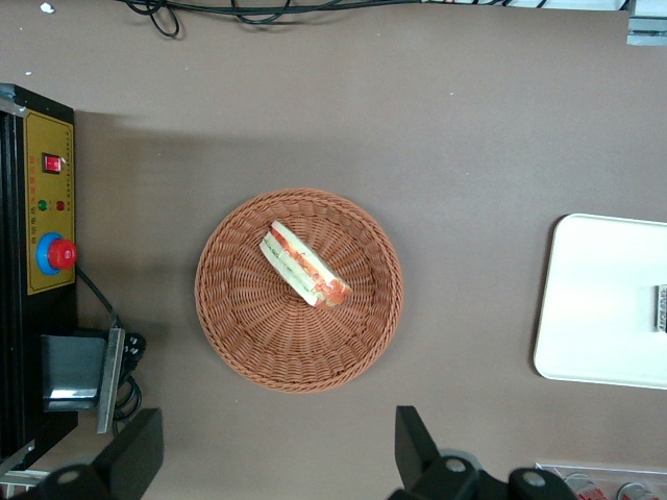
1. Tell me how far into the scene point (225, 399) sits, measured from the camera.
Around 64.3 cm
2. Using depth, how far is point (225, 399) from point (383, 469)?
Around 28.2 cm
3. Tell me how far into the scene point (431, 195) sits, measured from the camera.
Around 61.7 cm
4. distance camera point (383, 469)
Around 66.1 cm
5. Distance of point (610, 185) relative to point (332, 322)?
Around 47.7 cm
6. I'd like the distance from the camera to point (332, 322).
Around 61.6 cm
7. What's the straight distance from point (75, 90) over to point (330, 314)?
Around 50.3 cm
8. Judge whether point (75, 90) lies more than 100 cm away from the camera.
No
